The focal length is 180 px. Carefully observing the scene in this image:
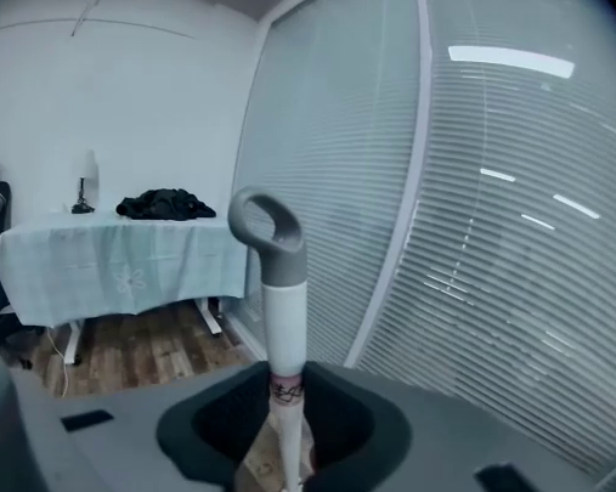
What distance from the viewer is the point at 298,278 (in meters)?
0.085

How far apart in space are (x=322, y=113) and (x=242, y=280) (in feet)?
3.066

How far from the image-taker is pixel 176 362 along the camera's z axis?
749 millimetres

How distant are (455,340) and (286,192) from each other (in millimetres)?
807

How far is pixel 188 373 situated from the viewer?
0.715m

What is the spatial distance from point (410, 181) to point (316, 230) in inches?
14.19

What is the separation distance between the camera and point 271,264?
0.083m

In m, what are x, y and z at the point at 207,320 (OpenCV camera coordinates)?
(-0.703, 0.508, 1.097)

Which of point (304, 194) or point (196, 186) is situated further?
point (196, 186)

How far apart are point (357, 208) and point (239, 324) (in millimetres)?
1092

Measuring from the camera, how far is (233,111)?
3.829 ft

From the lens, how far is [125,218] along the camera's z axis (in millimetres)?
667

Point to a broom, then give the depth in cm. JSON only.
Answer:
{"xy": [286, 320], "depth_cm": 8.4}

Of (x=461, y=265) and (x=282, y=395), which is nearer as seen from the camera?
(x=282, y=395)

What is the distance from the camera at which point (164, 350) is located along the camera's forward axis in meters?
0.789

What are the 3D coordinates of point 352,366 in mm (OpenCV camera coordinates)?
(166, 414, 554)

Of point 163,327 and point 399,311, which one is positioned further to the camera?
point 163,327

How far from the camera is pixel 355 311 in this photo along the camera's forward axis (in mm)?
586
